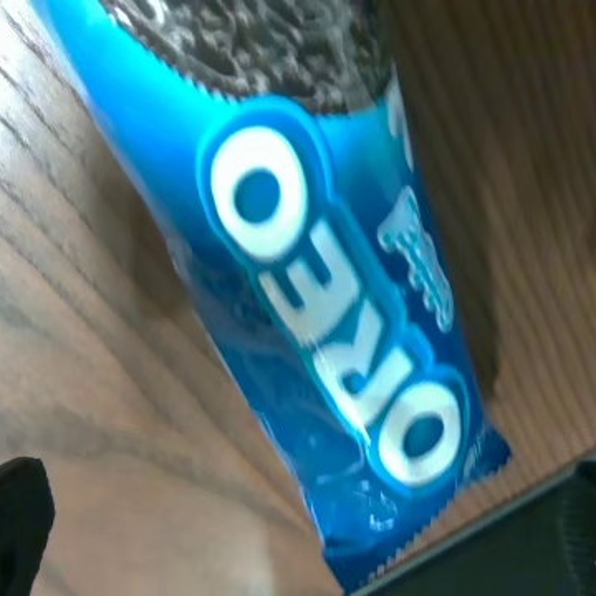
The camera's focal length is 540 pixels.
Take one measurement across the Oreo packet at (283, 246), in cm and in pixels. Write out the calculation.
Actual size: about 3.9 cm
Edge pixels: (192, 295), (417, 176)
Apparent size = sqrt((417 - 192)^2 + (295 - 176)^2) = 255 px
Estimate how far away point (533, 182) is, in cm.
12.2
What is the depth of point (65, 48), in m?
0.062
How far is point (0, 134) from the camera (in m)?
0.096
